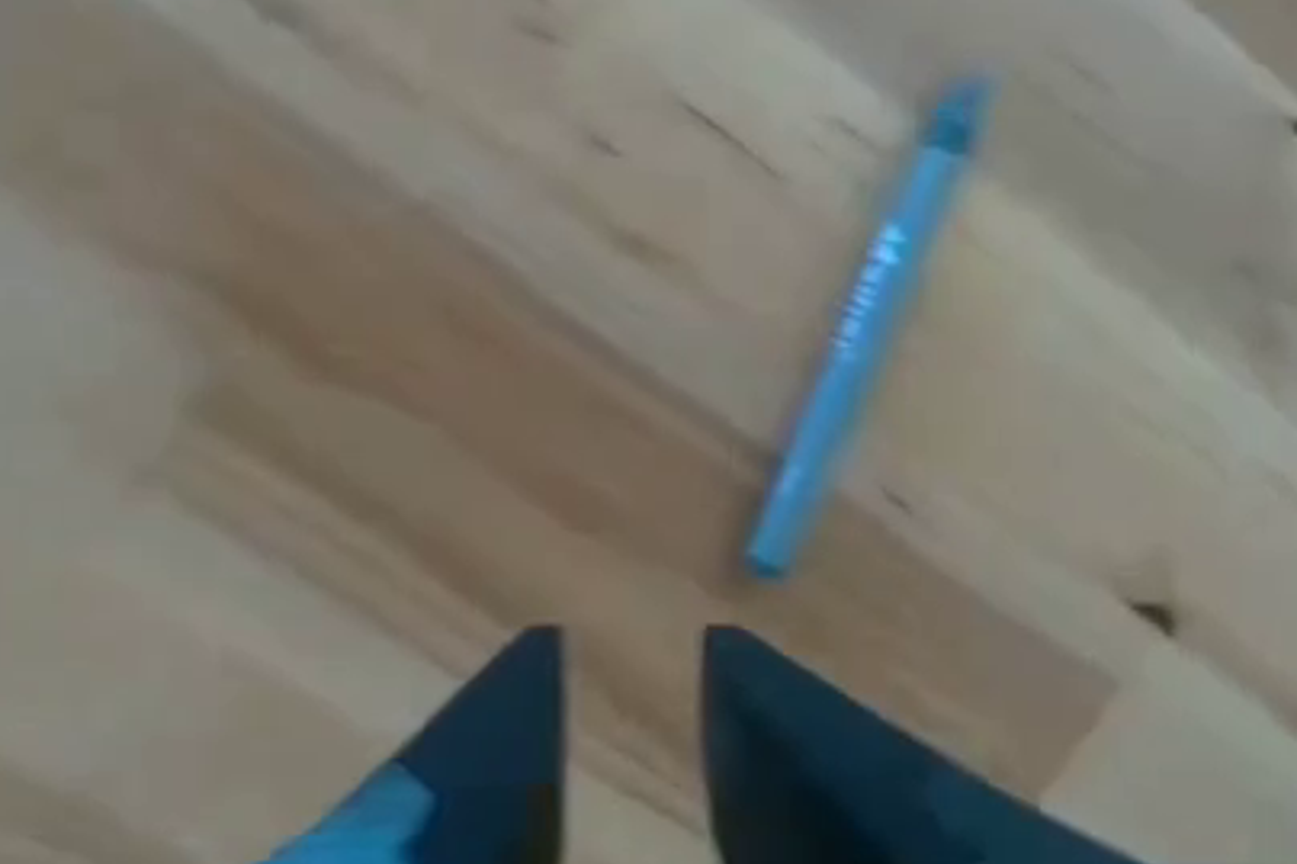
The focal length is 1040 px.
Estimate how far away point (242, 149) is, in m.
0.158
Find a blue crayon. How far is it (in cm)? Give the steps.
Location: (900, 248)
Endpoints: (761, 572), (974, 80)
Size in pixels = √((974 − 761)² + (572 − 80)²) = 536 px
True size ≈ 9.0 cm
Depth = focal length × true size / size in pixels = 1040 × 9.0 / 536 = 17.5 cm
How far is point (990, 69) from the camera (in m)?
0.172
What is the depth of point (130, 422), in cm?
16.2
